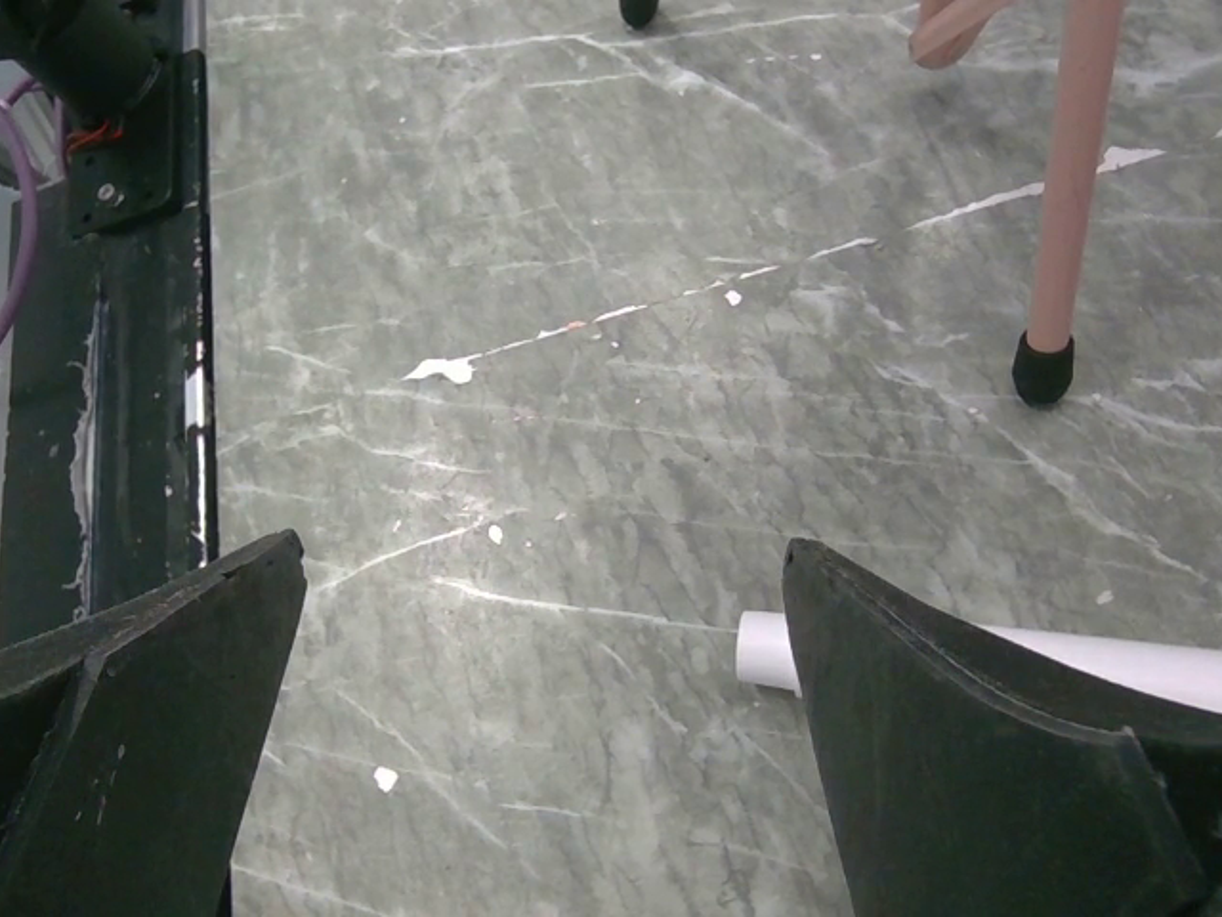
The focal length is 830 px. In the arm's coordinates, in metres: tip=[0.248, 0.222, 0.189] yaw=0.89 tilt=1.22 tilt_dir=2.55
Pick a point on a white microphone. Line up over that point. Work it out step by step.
White microphone: at (1215, 677)
Going straight down, the gripper lands at: (678, 660)
Gap right in the picture ≈ 0.163 m
Gap up in the picture ≈ -0.014 m
Picture right, in the arm's axes = (cos(yaw), sin(yaw)) = (cos(0.89), sin(0.89)) = (0.629, 0.777)
Picture up, in the arm's axes = (-sin(yaw), cos(yaw)) = (-0.777, 0.629)
Move = gap right × picture right + gap up × picture up = 0.163 × (0.629, 0.777) + (-0.014) × (-0.777, 0.629) = (0.113, 0.118) m
Target = tip + move = (0.248, 0.222) + (0.113, 0.118) = (0.361, 0.340) m
Distance to move = √(0.113² + 0.118²) = 0.163 m
Lined up before moving (within 0.02 m)? 0.163 ≥ 0.02, so no
